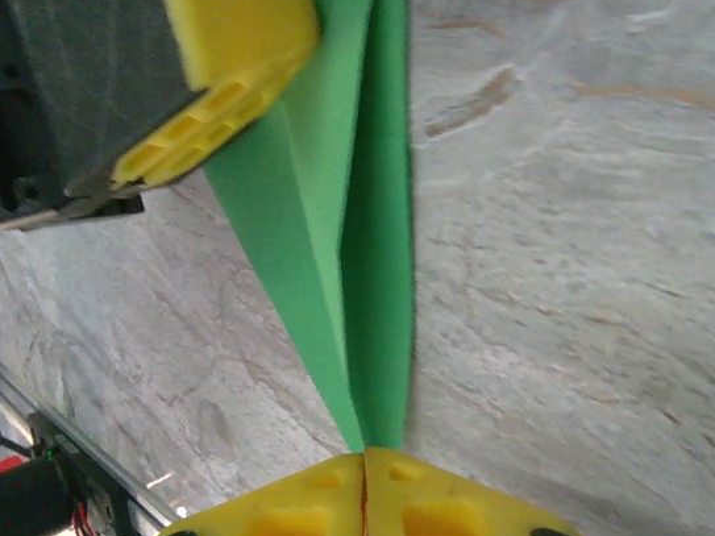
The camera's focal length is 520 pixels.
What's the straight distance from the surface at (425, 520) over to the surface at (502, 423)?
About 56 mm apart.
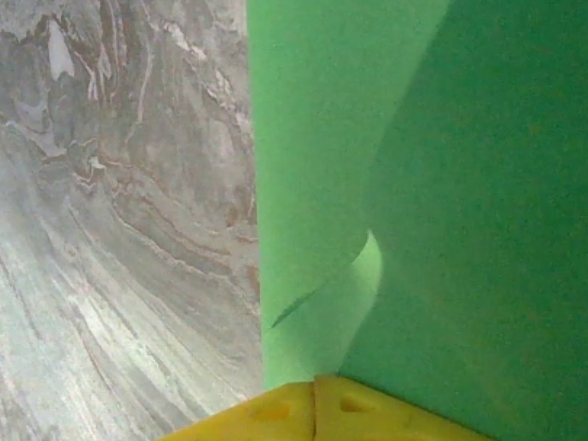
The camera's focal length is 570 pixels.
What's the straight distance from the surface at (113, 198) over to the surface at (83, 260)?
About 46 mm apart.
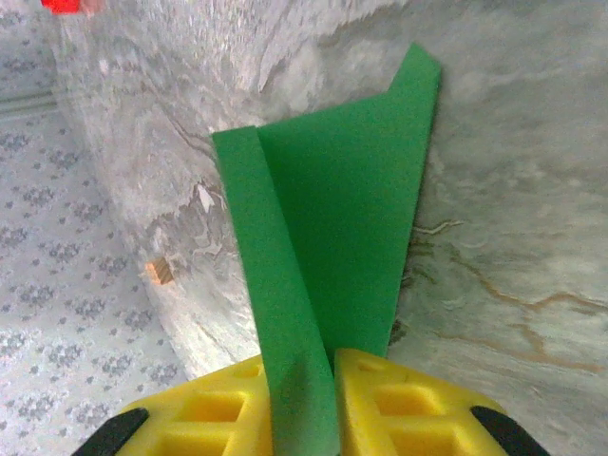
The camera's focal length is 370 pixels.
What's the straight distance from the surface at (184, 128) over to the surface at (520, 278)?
About 192 mm apart.
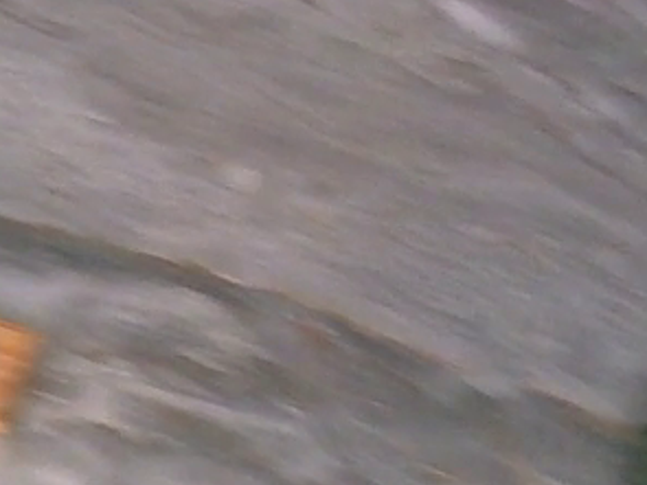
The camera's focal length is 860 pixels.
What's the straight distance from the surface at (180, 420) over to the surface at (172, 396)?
About 8 mm apart.
